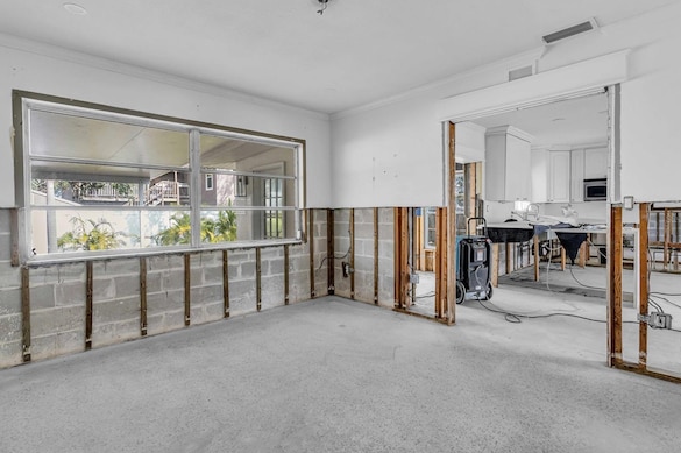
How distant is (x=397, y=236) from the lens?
14.9 ft

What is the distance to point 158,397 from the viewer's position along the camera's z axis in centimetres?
242

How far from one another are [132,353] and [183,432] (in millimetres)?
1506

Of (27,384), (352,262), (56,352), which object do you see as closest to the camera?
(27,384)

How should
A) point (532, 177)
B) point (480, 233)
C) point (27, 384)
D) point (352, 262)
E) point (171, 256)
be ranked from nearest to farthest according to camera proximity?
1. point (27, 384)
2. point (171, 256)
3. point (352, 262)
4. point (480, 233)
5. point (532, 177)

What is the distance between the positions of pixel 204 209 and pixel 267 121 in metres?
1.43

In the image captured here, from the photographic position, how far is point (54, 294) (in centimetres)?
306

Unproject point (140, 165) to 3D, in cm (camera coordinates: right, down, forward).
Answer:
(-196, -60, 337)

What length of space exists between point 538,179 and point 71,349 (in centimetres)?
847

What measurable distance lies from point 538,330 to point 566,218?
424cm

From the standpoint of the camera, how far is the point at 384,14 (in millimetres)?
2562

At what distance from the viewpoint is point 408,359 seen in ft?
9.97

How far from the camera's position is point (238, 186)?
6891 mm

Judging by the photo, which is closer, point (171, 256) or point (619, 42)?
point (619, 42)

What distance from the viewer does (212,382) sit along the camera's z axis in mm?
2632

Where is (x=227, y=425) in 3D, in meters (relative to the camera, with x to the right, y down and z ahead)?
(-0.68, 1.19, 2.10)

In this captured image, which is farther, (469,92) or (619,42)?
(469,92)

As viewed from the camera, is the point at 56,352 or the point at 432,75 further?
the point at 432,75

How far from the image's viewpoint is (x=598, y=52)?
283 cm

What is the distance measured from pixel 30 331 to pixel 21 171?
1.36m

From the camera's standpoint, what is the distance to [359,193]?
494 centimetres

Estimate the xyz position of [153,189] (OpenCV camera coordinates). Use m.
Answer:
(-2.10, -0.42, 3.86)

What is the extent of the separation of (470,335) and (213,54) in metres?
3.72
